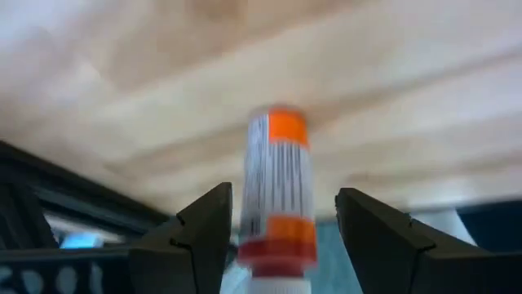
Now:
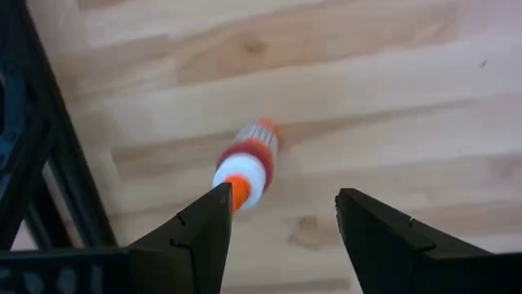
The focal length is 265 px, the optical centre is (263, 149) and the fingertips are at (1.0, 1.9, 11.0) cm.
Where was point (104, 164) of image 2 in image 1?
[105, 175]
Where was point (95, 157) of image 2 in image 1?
[93, 172]
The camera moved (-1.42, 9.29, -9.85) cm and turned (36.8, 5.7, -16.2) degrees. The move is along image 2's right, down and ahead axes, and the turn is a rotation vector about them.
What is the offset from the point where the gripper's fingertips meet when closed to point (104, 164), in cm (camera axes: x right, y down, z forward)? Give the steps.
Same point in image 1: (105, 175)
Lens distortion: small
With the camera's turn undone = (105, 175) rotated by (-36.8, -5.7, 16.2) degrees = (-15, 321)
Parallax in y = 321 - 164 = 157 px
Pixels from centre = 321 - 149 = 172 px
Depth = (focal length · move down - pixels from centre · move ahead) / parallax = (265 · 9.29 - 172 · (-9.85)) / 157 = (2461.85 - (-1694.2)) / 157 = 4156.05 / 157 = 26.5 cm
Right of the camera ≈ -16.1 cm
Down from the camera ≈ 1.5 cm
Offset = (right, down, depth) - fingertips = (-16.1, 1.5, 26.5) - (1.0, 1.9, 11.0) = (-17.1, -0.4, 15.5) cm
Between the fingers? no
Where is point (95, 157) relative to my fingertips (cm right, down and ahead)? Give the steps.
Same point in image 1: (93, 172)
Lens distortion: small
With the camera's turn undone = (93, 172) rotated by (-36.8, -5.7, 16.2) degrees = (-27, 312)
Parallax in y = 312 - 157 = 155 px
Pixels from centre = 312 - 149 = 163 px
Depth = (focal length · move down - pixels from centre · move ahead) / parallax = (265 · 9.29 - 163 · (-9.85)) / 155 = (2461.85 - (-1605.55)) / 155 = 4067.4 / 155 = 26.2 cm
Right of the camera = (x - centre x) · depth / focal length = (95 - 263) · 26.2 / 265 = -16.6 cm
Down from the camera = (y - centre y) · depth / focal length = (157 - 149) · 26.2 / 265 = 0.8 cm
Offset = (right, down, depth) - fingertips = (-16.6, 0.8, 26.2) - (1.0, 1.9, 11.0) = (-17.6, -1.1, 15.2) cm
Between the fingers? no
